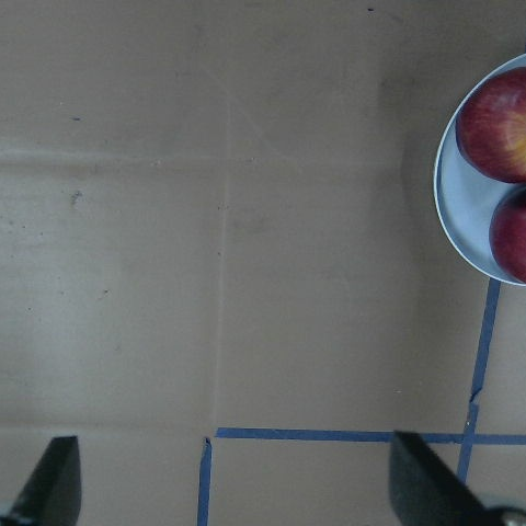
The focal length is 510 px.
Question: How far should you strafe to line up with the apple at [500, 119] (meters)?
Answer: 0.190 m to the right

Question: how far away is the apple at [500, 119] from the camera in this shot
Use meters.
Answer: ~0.336 m

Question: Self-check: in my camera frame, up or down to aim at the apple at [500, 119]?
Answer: up

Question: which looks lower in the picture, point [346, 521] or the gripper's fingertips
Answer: point [346, 521]

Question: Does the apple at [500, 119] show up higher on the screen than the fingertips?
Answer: yes

